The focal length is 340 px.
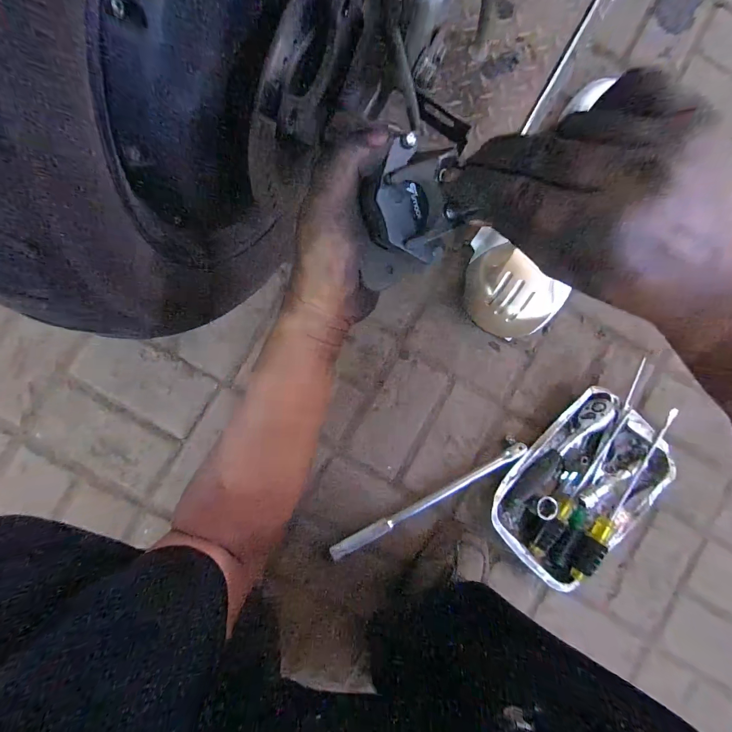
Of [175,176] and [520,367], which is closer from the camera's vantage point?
[175,176]

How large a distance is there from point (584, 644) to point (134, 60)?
88.9 centimetres

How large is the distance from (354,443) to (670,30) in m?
0.935

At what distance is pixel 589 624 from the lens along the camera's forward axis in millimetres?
579

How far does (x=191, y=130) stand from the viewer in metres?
0.225

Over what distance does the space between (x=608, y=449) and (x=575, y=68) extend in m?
0.704

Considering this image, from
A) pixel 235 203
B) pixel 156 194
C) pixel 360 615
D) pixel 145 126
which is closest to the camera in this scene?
pixel 145 126

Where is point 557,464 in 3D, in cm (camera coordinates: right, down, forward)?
(32.7, 16.8, 57.8)

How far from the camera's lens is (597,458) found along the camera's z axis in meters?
0.583

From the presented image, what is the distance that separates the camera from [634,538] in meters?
0.589

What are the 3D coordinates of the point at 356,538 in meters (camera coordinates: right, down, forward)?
(-0.015, 0.277, 0.544)

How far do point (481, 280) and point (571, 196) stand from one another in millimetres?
420

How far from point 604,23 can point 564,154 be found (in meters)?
0.783

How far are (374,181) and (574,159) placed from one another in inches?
4.00

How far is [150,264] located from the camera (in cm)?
24.9

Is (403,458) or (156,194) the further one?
(403,458)

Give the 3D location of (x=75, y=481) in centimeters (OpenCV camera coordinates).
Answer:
(-44.2, 17.6, 51.6)

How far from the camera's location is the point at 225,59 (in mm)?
211

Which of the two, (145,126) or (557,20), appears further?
(557,20)

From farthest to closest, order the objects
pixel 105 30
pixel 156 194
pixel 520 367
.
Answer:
pixel 520 367, pixel 156 194, pixel 105 30

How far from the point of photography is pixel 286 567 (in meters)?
0.502

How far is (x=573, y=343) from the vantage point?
604mm

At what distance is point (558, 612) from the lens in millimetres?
578
